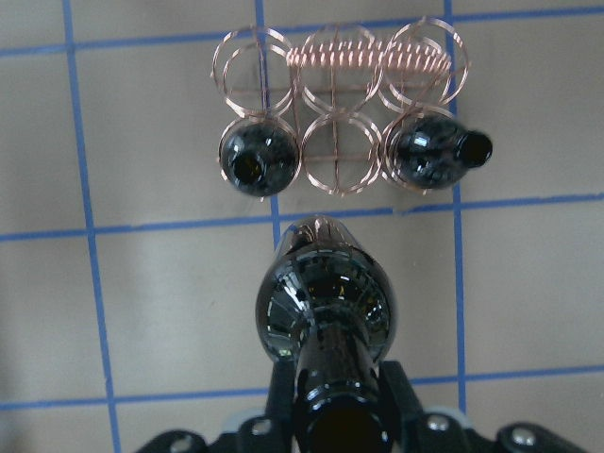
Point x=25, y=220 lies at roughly 575 mm from the camera.
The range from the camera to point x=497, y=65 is 545 mm.
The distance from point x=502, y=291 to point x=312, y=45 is 402 mm.
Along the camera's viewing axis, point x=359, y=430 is 120 mm out.
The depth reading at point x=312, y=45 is 539 mm.
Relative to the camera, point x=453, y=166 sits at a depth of 398 mm.
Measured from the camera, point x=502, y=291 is 585 mm away.
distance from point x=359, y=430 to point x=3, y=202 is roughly 615 mm
